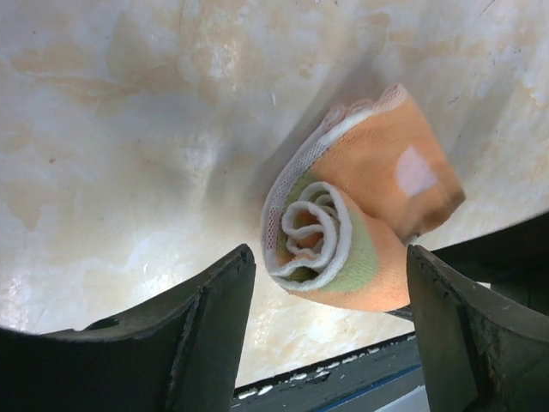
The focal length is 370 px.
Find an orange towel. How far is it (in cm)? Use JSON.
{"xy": [367, 189], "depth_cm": 20.0}
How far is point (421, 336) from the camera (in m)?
0.12
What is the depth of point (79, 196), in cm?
13.5
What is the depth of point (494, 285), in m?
0.22
